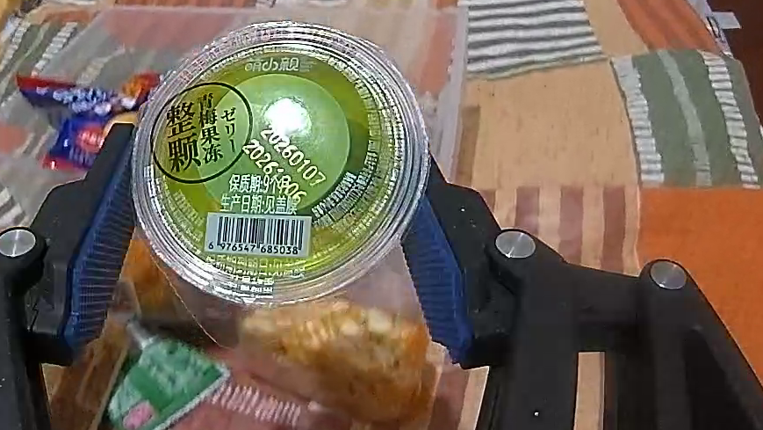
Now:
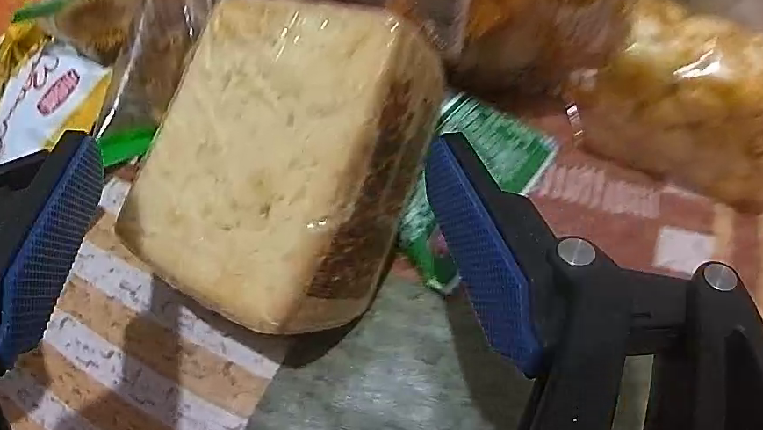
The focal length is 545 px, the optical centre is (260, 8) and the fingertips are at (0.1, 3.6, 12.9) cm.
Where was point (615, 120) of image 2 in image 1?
[259, 362]
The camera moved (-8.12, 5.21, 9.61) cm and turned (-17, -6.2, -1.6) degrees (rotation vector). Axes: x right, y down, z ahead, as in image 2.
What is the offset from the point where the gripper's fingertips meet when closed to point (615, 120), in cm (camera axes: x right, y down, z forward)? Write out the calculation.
Same point in image 1: (259, 362)
Lens distortion: too large to triangulate
Depth by eye ≈ 12.7 cm
Right of the camera ≈ 10.0 cm
Down from the camera ≈ 3.2 cm
Offset = (right, down, depth) − fingertips = (10.0, 3.2, 12.7) − (0.1, 3.6, 12.9) = (9.9, -0.4, -0.2) cm
Between the fingers? no
